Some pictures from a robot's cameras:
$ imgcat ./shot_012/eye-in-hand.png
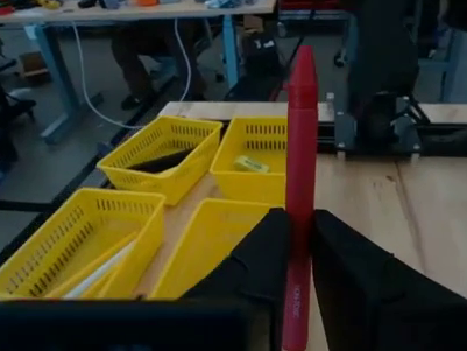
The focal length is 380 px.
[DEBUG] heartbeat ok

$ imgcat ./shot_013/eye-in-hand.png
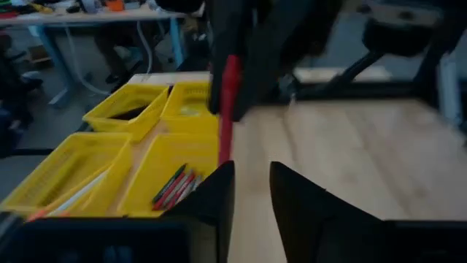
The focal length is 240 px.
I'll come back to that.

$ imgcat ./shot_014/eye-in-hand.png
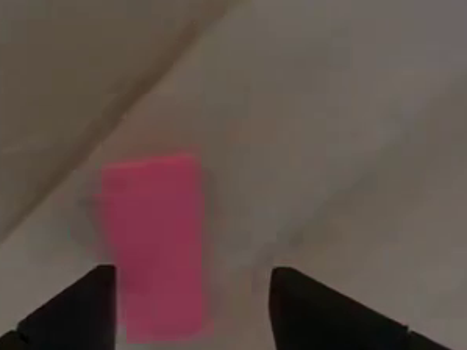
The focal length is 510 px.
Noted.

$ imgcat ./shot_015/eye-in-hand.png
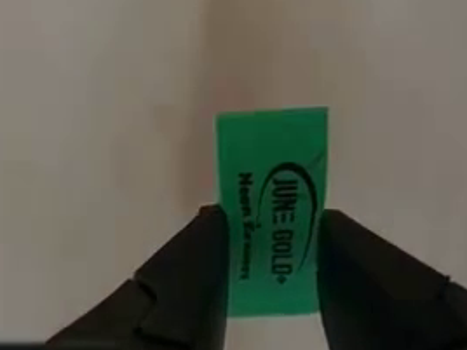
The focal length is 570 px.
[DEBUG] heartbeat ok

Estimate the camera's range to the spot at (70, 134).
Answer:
Estimated at 0.18 metres.
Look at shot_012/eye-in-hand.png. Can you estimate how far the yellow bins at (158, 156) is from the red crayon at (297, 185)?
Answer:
Around 0.51 metres.
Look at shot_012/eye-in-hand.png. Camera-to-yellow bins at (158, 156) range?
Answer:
Maybe 0.60 metres.
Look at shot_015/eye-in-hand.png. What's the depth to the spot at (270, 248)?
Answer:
The camera is 0.11 metres from the spot at (270, 248).
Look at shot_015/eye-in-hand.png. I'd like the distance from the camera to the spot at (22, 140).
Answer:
Estimated at 0.18 metres.
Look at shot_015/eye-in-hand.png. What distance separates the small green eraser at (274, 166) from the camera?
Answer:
Looks like 0.10 metres.
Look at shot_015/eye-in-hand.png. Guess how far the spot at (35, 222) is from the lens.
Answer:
0.19 metres, roughly.
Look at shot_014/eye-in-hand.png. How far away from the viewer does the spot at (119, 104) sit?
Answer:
The depth is 0.11 metres.
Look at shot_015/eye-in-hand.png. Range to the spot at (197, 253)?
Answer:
Depth: 0.09 metres.
